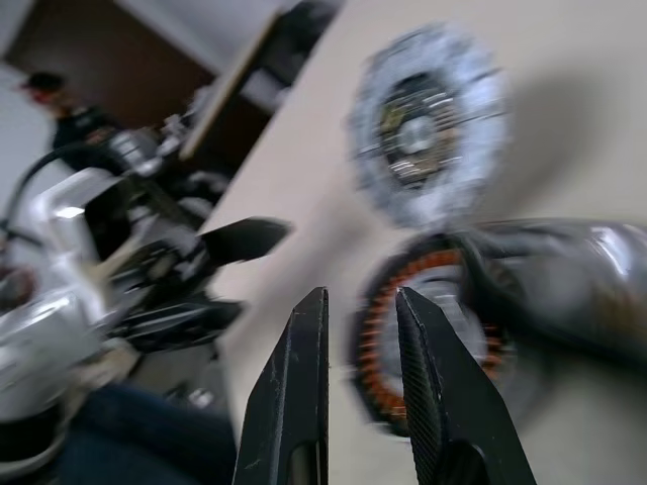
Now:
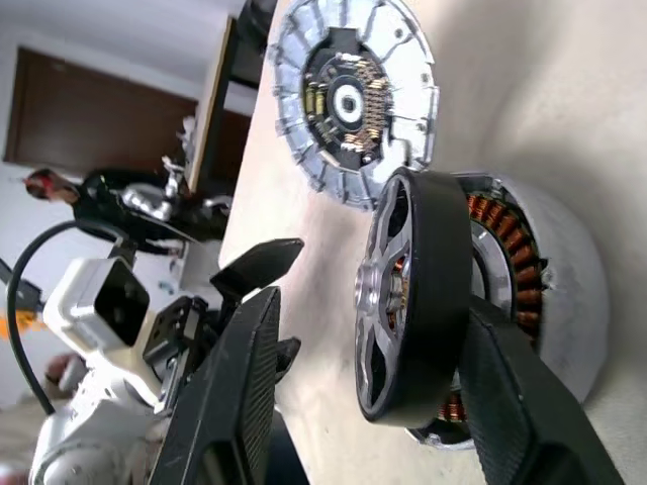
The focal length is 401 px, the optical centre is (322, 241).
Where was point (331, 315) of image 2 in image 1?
hidden
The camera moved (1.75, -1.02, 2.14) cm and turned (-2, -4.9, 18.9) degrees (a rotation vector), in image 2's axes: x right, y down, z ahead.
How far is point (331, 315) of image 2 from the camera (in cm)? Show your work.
Same point in image 1: hidden, so can't triangulate
Depth by eye: about 26.8 cm
